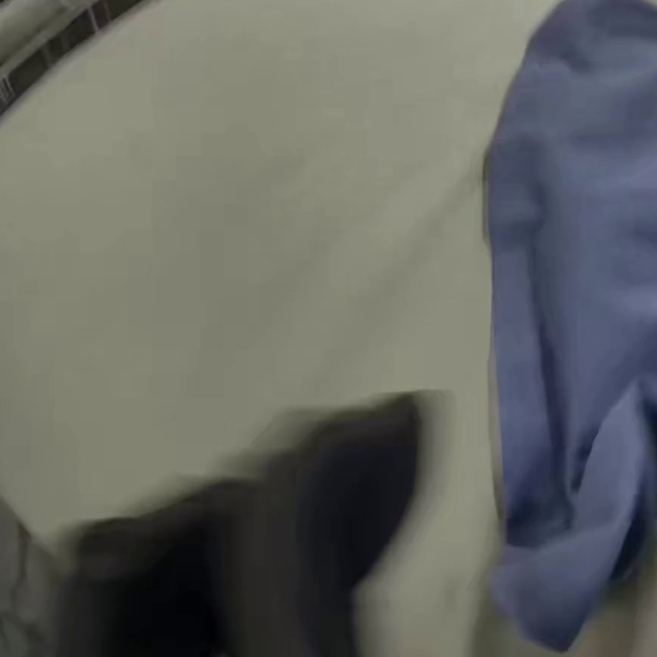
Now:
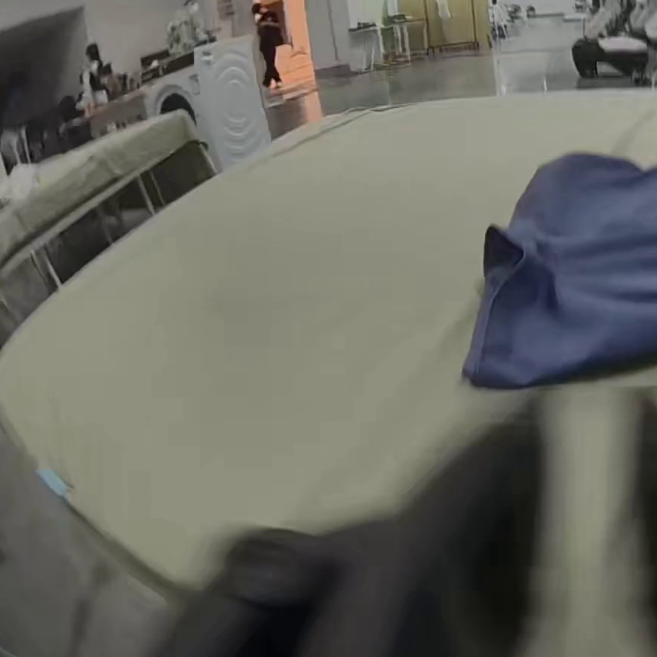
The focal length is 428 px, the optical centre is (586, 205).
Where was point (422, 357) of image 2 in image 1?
[409, 232]
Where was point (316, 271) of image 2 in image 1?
[265, 97]
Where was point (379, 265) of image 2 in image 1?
[349, 92]
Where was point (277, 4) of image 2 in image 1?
out of view
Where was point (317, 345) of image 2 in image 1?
[254, 203]
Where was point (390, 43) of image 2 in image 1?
out of view
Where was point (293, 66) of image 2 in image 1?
out of view
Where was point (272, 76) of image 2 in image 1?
out of view
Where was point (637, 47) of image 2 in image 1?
out of view
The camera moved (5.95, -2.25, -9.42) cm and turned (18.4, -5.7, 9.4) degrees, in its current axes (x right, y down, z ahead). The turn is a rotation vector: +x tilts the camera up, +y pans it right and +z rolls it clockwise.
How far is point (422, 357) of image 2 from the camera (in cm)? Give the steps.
Match in image 1: (409, 232)
Lens distortion: too large to triangulate
Depth by eye ≈ 27.3 cm
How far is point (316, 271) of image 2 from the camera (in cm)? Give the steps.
Match in image 1: (265, 97)
Lens distortion: too large to triangulate
Depth by eye ≈ 37.9 cm
